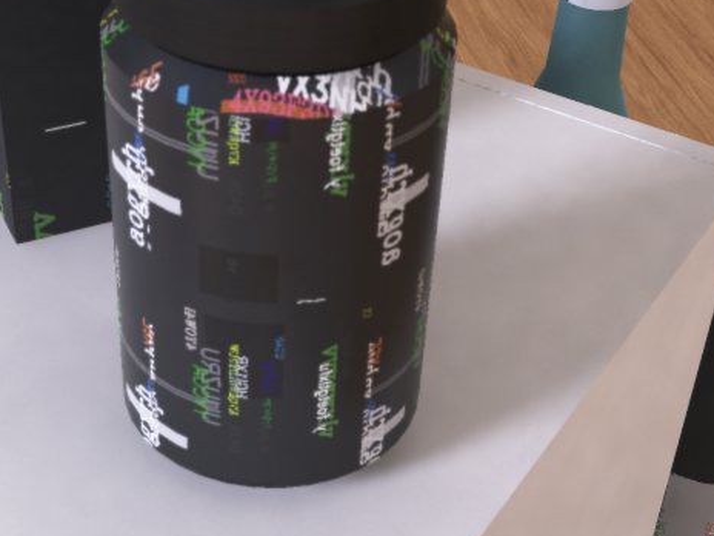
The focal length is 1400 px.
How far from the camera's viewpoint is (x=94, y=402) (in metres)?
0.302

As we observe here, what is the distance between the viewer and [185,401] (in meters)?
0.268

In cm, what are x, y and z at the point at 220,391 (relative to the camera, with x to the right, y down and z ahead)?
(-2.6, 2.3, 26.2)

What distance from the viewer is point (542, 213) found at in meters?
0.368

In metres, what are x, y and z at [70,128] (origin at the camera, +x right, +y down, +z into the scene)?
(-0.069, -0.033, 0.332)

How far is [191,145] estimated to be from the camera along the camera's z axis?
23.1 cm

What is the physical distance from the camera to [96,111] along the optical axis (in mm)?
333

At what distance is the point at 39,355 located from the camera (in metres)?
0.313

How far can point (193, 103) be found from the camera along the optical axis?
0.226 meters

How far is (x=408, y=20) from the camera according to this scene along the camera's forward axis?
0.227 meters

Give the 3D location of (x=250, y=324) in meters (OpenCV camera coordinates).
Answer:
(-0.019, 0.010, 0.251)

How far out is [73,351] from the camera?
1.031 feet
